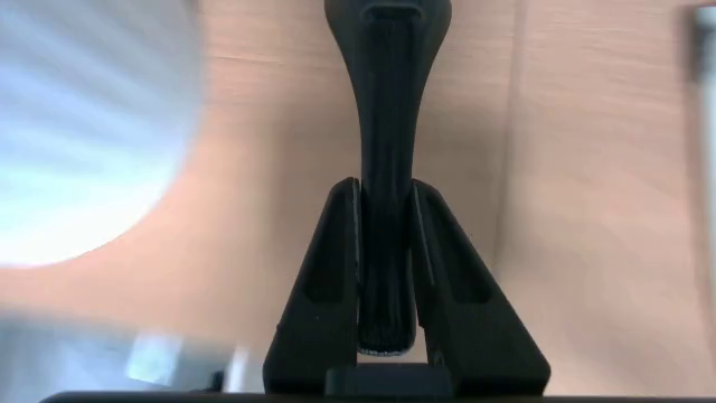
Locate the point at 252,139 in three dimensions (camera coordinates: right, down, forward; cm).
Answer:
(-5.9, -3.6, 20.6)

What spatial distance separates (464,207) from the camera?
18.7cm

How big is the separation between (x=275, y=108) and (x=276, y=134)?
16mm

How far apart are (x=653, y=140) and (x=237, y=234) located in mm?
218

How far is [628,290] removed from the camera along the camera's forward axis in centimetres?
17.0

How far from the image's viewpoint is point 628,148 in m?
0.181

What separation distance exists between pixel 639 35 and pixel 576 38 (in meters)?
0.029

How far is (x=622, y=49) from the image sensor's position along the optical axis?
190 millimetres

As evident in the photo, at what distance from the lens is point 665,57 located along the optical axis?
0.182 m

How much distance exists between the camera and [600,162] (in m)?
0.182

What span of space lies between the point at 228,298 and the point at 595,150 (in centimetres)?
20.4

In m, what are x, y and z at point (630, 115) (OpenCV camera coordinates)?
(0.138, -0.044, 0.183)

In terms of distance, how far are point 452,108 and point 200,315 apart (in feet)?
0.574

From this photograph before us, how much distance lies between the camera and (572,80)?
0.193 metres

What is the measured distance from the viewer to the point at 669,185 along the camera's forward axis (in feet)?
0.572

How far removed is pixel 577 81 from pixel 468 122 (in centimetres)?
6.2

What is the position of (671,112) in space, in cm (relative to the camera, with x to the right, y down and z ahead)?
(15.6, -4.5, 17.9)

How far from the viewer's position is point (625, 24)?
19.3 cm
